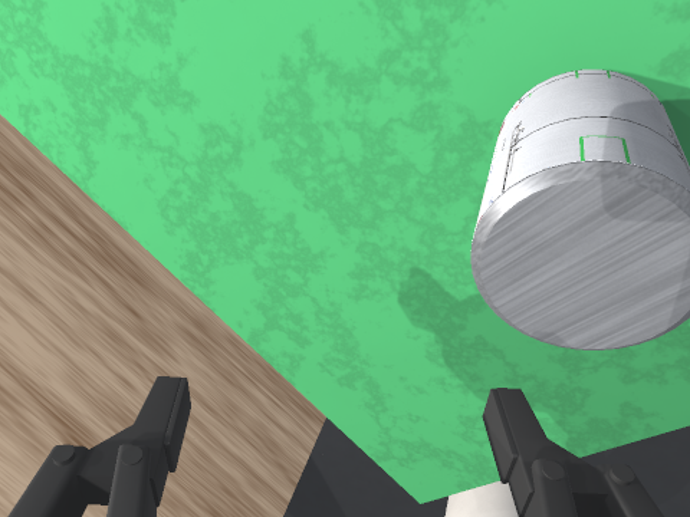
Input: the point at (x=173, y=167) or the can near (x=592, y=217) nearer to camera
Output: can near (x=592, y=217)
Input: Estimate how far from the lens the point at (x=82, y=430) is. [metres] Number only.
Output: 0.544
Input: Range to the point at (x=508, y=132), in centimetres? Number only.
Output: 24.0
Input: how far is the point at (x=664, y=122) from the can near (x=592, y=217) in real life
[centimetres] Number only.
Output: 7.2
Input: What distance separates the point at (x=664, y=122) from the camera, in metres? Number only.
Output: 0.219
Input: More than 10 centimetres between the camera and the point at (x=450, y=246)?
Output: Yep.
